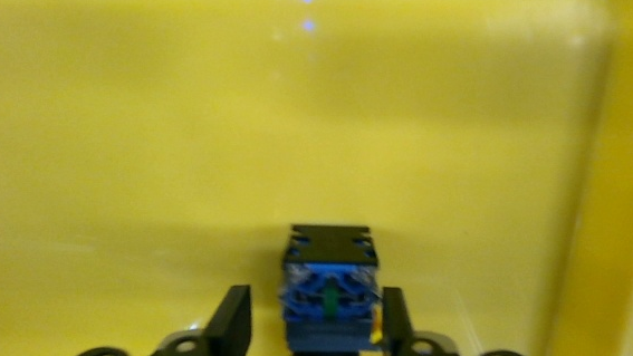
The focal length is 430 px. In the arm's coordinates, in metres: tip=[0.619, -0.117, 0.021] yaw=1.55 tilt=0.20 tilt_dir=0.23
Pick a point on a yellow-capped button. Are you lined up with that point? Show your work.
Yellow-capped button: at (327, 299)
Spot straight below the gripper: (318, 310)
Error right in the picture ≈ 0.004 m
Error up in the picture ≈ 0.008 m
Picture right, in the arm's axes = (cos(yaw), sin(yaw)) = (cos(1.55), sin(1.55)) = (0.021, 1.000)
Picture up, in the arm's axes = (-sin(yaw), cos(yaw)) = (-1.000, 0.021)
Move = error right × picture right + error up × picture up = 0.004 × (0.021, 1.000) + 0.008 × (-1.000, 0.021) = (-0.008, 0.004) m
New position = tip + move = (0.619, -0.117) + (-0.008, 0.004) = (0.611, -0.113) m
Distance to move = √((-0.008)² + 0.004²) = 0.009 m
Lined up (within 0.02 m)? 0.009 < 0.02, so yes
